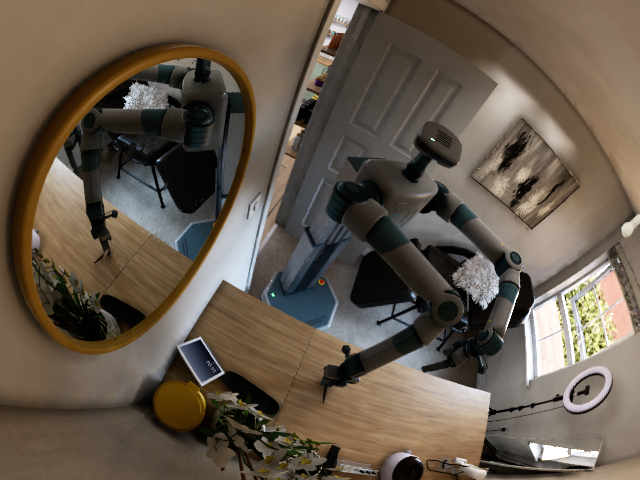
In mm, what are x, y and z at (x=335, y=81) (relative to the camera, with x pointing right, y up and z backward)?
(93, 947, -1279)

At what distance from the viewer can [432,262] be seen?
1.917 metres

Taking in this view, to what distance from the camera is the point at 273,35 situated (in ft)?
1.187

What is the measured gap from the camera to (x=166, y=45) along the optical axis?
17.8 centimetres

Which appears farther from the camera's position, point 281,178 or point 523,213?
point 281,178

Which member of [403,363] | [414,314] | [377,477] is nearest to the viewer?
[377,477]

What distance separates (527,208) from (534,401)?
1.731 meters

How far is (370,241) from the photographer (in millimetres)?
688

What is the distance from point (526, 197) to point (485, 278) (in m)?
0.733

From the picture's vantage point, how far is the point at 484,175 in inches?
58.84

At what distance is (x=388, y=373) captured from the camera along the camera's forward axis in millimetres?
1013

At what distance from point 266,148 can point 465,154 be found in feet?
4.741

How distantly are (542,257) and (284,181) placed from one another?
2.909m

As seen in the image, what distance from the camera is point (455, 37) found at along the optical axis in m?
0.963

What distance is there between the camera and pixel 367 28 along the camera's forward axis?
3.253ft

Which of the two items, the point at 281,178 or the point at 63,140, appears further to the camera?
the point at 281,178

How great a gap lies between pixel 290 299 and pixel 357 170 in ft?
3.828

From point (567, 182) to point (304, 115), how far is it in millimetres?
2146

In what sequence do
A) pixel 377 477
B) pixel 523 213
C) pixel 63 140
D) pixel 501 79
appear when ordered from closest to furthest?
pixel 63 140 < pixel 377 477 < pixel 501 79 < pixel 523 213

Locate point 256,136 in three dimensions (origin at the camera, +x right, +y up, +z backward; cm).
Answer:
(-16.7, 27.2, -60.3)

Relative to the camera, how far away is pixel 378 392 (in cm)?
94.5

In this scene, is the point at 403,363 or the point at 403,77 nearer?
the point at 403,77

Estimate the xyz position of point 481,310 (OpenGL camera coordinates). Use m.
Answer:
(1.331, -0.581, -1.698)
